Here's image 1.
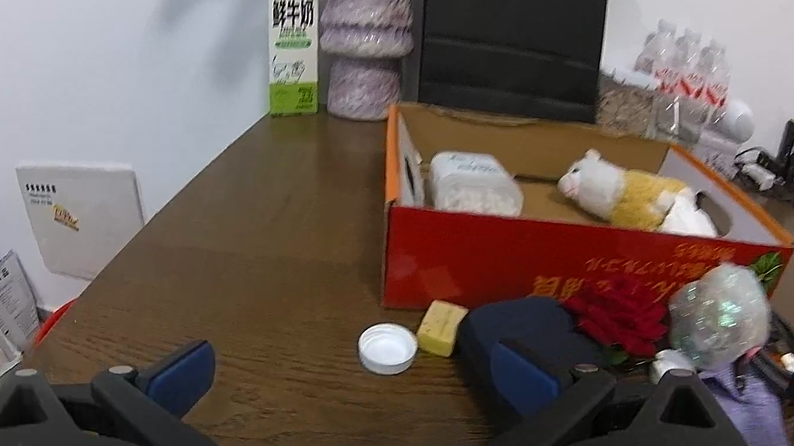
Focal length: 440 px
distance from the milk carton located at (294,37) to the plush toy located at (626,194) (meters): 0.480
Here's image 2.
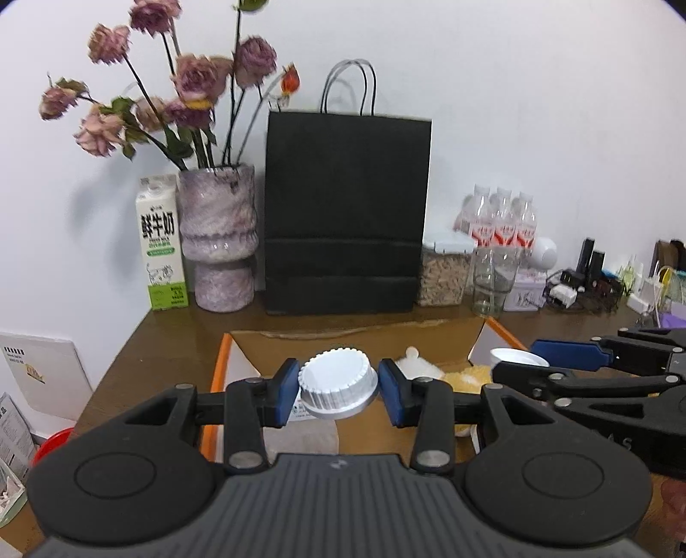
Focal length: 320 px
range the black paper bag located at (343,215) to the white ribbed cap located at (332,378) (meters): 0.381
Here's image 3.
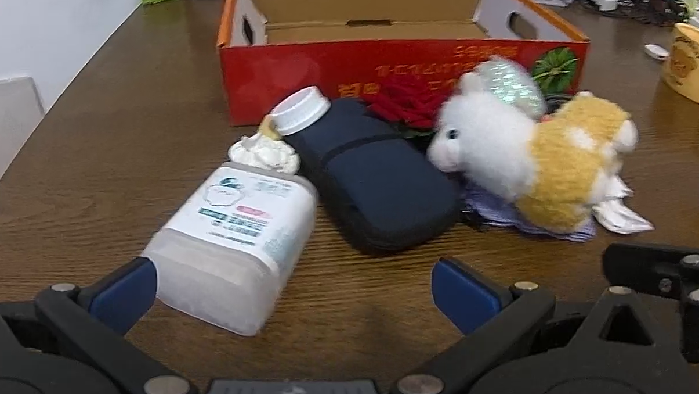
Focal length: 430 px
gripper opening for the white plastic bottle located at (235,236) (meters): 0.066
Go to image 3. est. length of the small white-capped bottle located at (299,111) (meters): 0.041
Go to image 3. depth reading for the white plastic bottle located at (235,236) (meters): 0.201
